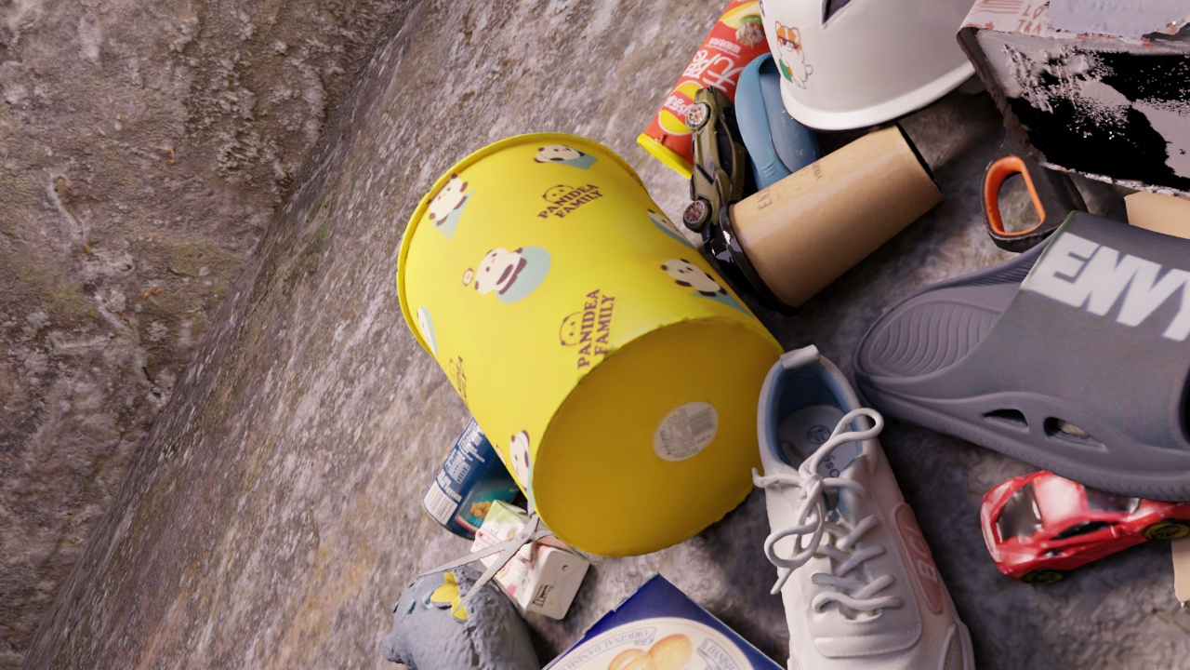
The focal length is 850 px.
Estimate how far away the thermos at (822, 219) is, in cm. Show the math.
Opposite edges: (730, 280), (914, 145)
Real size across the line of sight ≈ 15.4 cm
Size in pixels = √((914 - 730)² + (280 - 145)²) = 228 px
Depth = focal length · real size / size in pixels = 850 · 15.4 / 228 = 57.4 cm
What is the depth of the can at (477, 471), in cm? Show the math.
Opposite edges: (431, 517), (497, 455)
Real size across the line of sight ≈ 8.5 cm
Size in pixels = √((497 - 431)² + (517 - 455)²) = 91 px
Depth = focal length · real size / size in pixels = 850 · 8.5 / 91 = 79.4 cm
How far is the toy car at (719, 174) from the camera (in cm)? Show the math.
Opposite edges: (711, 86), (708, 243)
Real size across the line of sight ≈ 12.4 cm
Size in pixels = √((711 - 708)² + (243 - 86)²) = 157 px
Depth = focal length · real size / size in pixels = 850 · 12.4 / 157 = 67.1 cm
